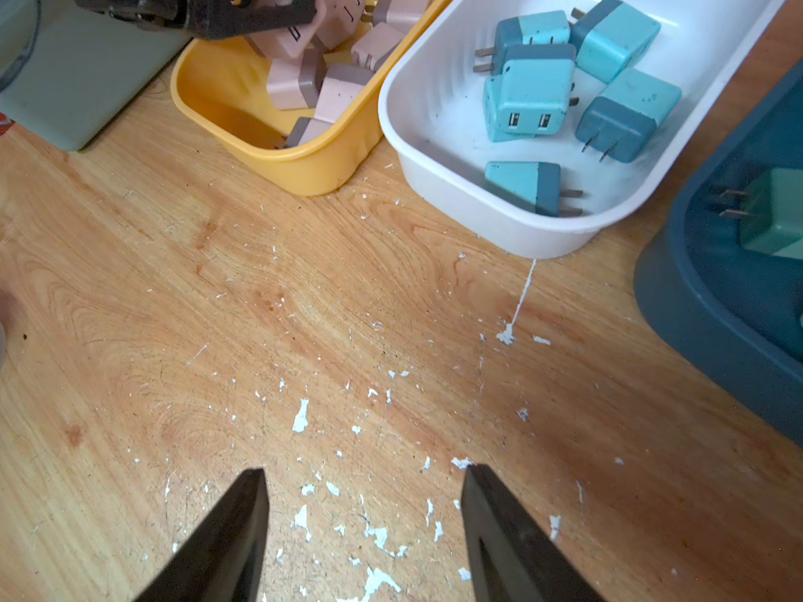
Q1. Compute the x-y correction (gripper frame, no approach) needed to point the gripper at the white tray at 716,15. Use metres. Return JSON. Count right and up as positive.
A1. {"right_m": 0.247, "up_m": 0.135}

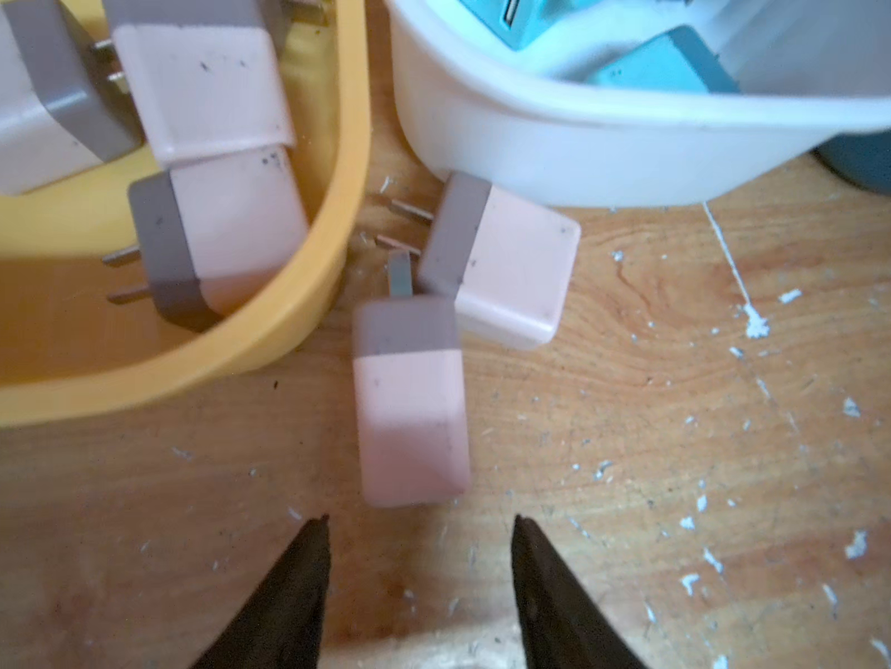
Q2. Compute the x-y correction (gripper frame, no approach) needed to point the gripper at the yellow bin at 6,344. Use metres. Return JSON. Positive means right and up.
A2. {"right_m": -0.128, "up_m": 0.029}

